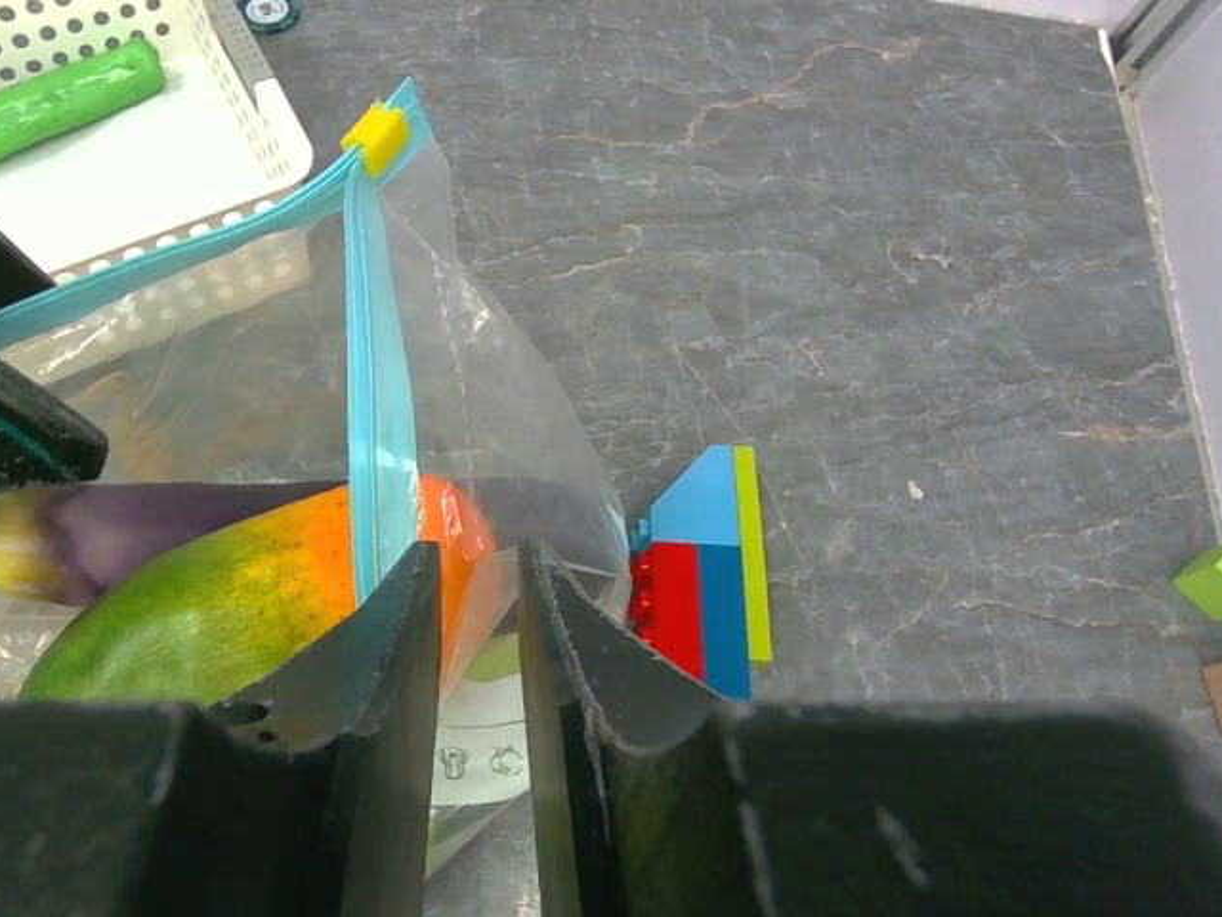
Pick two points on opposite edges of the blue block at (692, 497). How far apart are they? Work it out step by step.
Physical size ≈ 3.5 cm
Edge pixels: (656, 501), (736, 494)
Size in the image = √((736 - 656)² + (501 - 494)²) = 80 px
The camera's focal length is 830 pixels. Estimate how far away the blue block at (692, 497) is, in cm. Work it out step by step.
Depth = focal length × physical size / size in the image = 830 × 3.5 / 80 = 36.3 cm
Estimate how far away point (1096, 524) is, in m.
0.40
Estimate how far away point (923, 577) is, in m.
0.38
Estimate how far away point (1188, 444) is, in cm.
41.8
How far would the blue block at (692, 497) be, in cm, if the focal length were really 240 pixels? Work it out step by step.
Depth = focal length × physical size / size in the image = 240 × 3.5 / 80 = 10.5 cm
